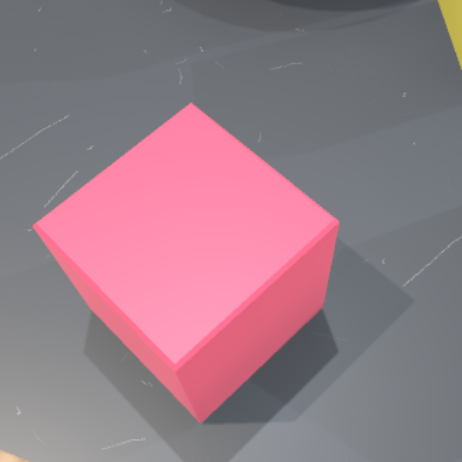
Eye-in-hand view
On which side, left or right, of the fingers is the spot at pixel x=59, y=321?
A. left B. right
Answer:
A
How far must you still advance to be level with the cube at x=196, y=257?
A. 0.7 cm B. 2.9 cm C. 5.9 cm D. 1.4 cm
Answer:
C
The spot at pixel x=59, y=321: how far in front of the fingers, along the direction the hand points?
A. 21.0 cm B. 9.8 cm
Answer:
B
